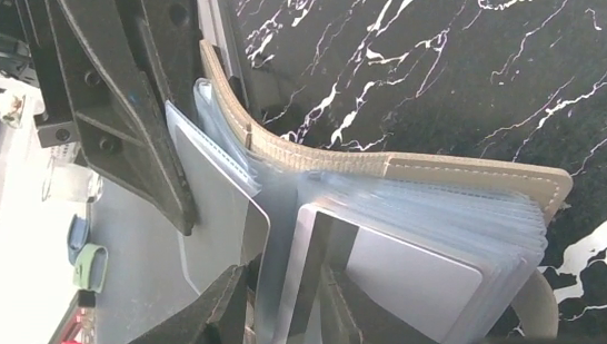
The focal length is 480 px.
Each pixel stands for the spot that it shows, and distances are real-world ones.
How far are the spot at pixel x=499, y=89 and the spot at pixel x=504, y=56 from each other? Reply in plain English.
Straight-line distance, the spot at pixel x=499, y=89 to the spot at pixel x=504, y=56: 1.7 centimetres.
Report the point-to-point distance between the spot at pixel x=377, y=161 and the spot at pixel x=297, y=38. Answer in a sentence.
A straight line from the spot at pixel x=377, y=161 to the spot at pixel x=297, y=38 would be 31.2 centimetres long.
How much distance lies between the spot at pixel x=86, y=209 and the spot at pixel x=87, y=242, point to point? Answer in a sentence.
A string stretched from the spot at pixel x=86, y=209 to the spot at pixel x=87, y=242 would measure 7.2 centimetres.
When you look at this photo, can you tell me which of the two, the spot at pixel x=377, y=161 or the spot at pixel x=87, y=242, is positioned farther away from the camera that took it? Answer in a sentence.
When the spot at pixel x=377, y=161 and the spot at pixel x=87, y=242 are compared by camera distance, the farther is the spot at pixel x=87, y=242.
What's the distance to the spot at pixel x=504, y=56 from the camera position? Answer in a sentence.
The photo places the spot at pixel x=504, y=56 at a depth of 25.2 centimetres.
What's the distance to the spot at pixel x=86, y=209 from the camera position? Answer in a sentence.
Relative to the camera, the spot at pixel x=86, y=209 sits at a depth of 92.8 centimetres.
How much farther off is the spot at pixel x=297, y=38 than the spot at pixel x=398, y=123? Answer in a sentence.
Behind the spot at pixel x=398, y=123, at a greater camera distance, sits the spot at pixel x=297, y=38, by 12.5 centimetres.
